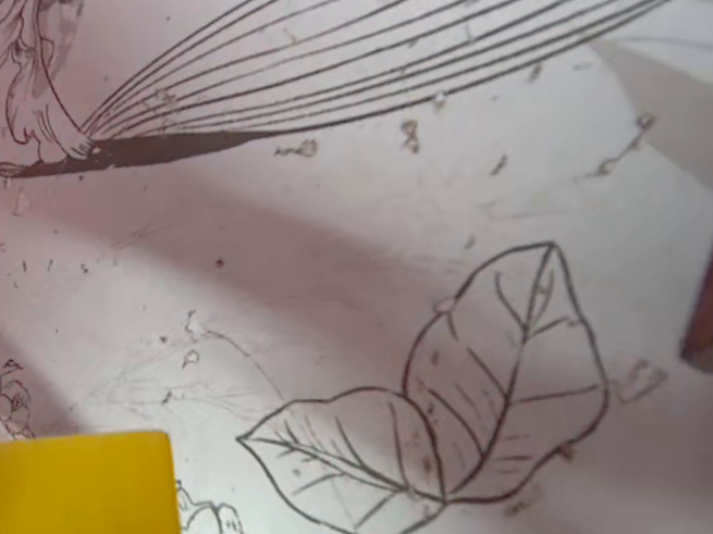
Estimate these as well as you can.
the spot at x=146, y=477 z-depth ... 10 centimeters
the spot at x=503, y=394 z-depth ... 14 centimeters
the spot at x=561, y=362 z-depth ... 14 centimeters
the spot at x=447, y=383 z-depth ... 14 centimeters
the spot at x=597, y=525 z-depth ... 13 centimeters
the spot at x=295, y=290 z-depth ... 16 centimeters
